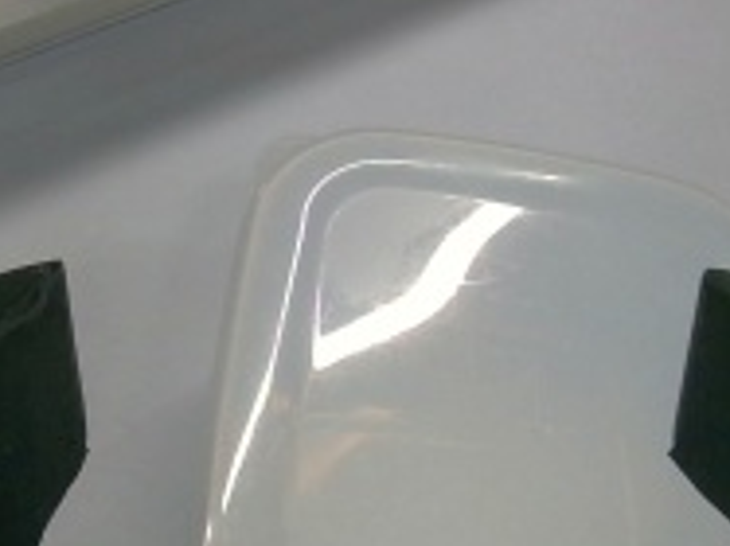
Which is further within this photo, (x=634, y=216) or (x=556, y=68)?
(x=556, y=68)

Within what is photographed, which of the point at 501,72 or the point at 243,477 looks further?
the point at 501,72

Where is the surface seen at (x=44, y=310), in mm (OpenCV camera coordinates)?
(-36, 4, 95)

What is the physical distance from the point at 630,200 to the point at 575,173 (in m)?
0.013

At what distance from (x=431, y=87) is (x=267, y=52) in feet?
0.176

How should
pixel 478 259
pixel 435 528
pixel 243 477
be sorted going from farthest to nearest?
pixel 435 528, pixel 478 259, pixel 243 477

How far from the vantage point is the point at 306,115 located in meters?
0.263

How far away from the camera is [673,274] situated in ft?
0.583

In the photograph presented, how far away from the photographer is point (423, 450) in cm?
20.9

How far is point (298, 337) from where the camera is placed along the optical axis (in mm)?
146

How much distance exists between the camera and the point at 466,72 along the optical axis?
0.286 metres

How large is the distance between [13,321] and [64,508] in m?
0.113

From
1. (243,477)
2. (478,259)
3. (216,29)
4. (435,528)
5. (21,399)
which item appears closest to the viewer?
(21,399)

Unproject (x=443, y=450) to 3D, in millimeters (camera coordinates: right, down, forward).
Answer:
(19, 44, 210)

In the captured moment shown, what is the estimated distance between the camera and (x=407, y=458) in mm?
207

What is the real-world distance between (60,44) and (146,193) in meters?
0.060

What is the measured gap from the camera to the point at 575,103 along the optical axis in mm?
287

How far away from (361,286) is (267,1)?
16.3 cm

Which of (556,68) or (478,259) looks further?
(556,68)

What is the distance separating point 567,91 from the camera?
0.290 meters

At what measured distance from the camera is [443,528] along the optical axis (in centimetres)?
19.9

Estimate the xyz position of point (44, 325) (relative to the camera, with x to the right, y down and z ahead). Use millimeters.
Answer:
(-36, 6, 94)

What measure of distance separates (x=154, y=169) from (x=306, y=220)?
9.7 centimetres
